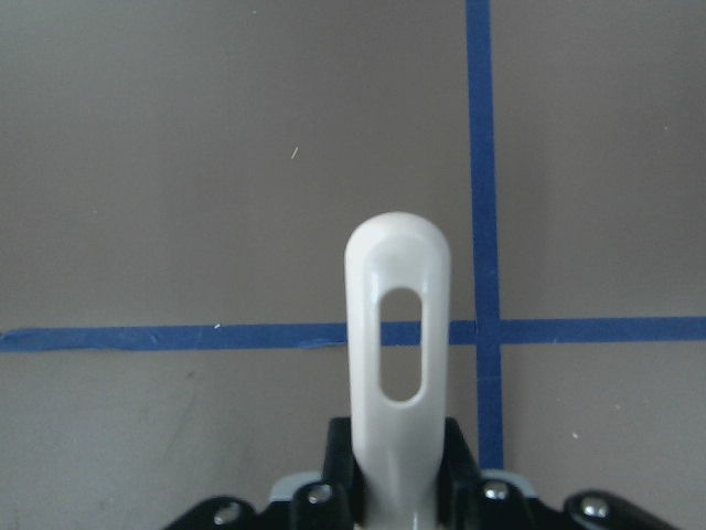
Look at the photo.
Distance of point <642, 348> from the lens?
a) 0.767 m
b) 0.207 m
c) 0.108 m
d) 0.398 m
b

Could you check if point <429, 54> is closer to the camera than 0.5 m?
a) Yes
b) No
a

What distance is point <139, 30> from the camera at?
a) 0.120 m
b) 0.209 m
b

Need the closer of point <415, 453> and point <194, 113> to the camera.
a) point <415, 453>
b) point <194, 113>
a

